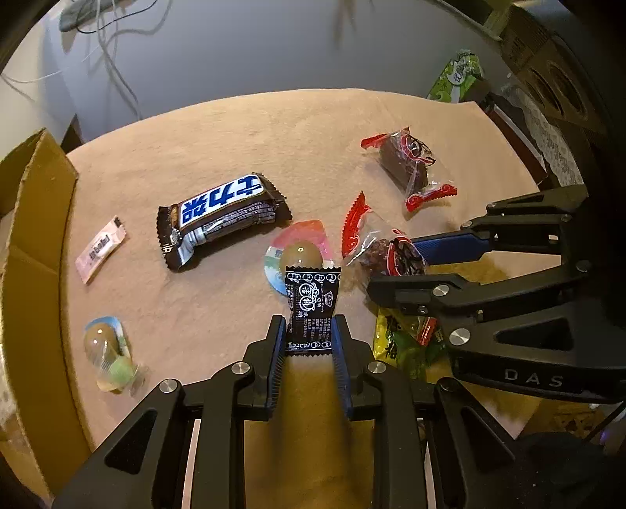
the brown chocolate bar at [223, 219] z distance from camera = 12 centimeters
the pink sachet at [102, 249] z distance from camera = 12 centimeters
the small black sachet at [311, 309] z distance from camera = 12 centimeters
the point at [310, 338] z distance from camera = 12 centimeters
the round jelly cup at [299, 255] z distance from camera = 13 centimeters
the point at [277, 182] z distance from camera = 16 centimeters
